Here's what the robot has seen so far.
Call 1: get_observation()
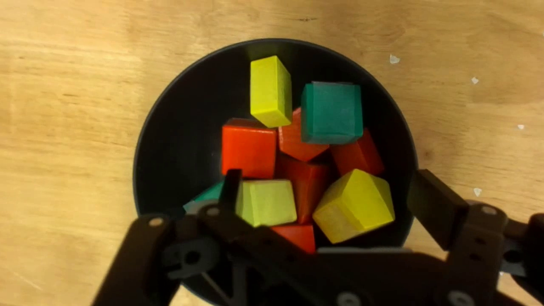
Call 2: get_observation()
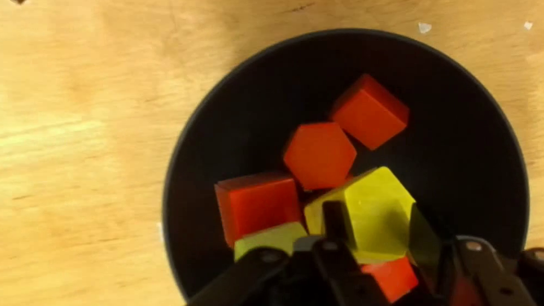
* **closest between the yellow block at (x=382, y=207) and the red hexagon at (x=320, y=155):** yellow block
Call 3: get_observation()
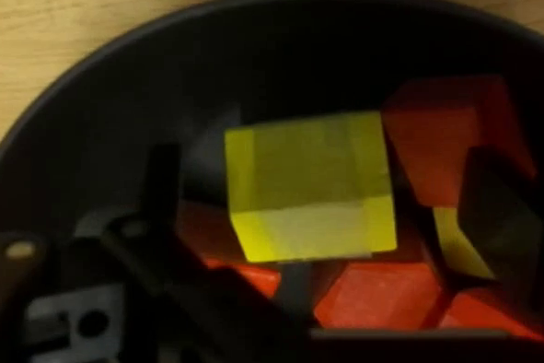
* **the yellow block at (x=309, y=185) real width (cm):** 3.7
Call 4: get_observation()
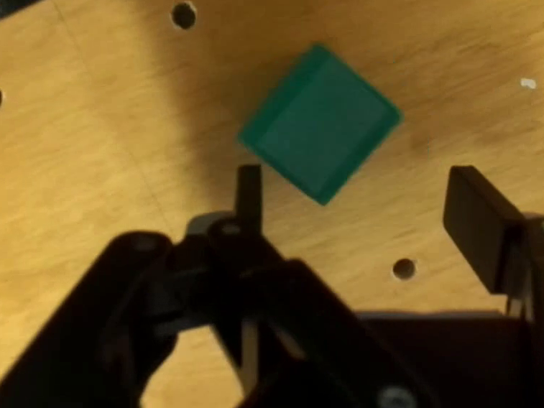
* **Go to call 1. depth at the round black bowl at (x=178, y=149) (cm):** 22.0
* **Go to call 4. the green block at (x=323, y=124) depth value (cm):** 17.9
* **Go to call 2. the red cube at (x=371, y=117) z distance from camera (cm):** 20.9
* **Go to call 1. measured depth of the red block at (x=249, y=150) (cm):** 21.6
